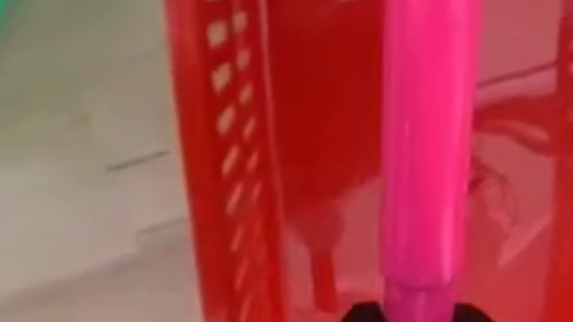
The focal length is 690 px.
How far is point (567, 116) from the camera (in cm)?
16.8
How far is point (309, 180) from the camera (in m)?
0.162
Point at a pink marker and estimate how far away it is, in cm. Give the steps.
Location: (416, 171)
Opposite edges: (383, 214), (462, 215)
Size in the image = sqrt((462 - 383)^2 + (215 - 214)^2) = 79 px
True size ≈ 1.0 cm
Depth = focal length * true size / size in the image = 690 * 1.0 / 79 = 8.7 cm
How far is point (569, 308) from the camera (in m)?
0.187
